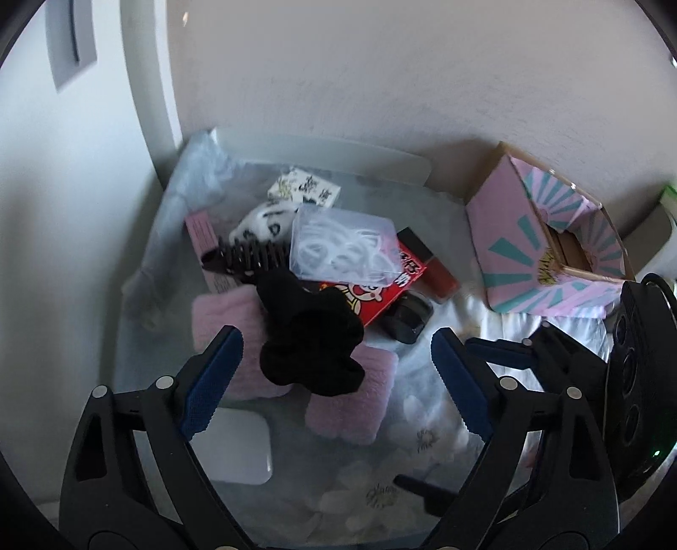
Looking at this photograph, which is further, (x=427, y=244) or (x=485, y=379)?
(x=427, y=244)

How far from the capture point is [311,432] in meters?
0.166

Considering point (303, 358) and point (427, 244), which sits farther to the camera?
point (427, 244)

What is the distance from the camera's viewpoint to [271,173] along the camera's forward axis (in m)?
0.290

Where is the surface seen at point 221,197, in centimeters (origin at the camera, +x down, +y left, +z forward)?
(-7.9, 12.3, 25.2)

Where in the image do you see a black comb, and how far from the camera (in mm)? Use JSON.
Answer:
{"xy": [250, 258], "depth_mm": 184}

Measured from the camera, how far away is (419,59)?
0.614 ft

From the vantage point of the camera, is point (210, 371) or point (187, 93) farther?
point (187, 93)

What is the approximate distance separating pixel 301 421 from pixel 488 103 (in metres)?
0.365

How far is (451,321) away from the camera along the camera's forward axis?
23.2cm

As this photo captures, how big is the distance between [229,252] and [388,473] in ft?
0.699

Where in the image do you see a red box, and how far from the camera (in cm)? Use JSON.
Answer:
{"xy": [381, 296], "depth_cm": 19.6}

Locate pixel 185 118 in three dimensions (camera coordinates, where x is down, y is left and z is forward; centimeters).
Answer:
(-18.5, 18.3, 23.7)

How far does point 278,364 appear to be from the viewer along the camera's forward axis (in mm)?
127

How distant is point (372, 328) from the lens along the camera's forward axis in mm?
215

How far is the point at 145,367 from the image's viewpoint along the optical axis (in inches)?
6.28

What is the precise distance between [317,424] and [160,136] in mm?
335

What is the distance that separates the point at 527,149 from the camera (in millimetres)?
253

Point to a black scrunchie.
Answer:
(311,339)

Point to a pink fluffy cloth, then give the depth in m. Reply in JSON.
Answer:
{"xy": [364, 402], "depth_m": 0.159}

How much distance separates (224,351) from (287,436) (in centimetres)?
11.6
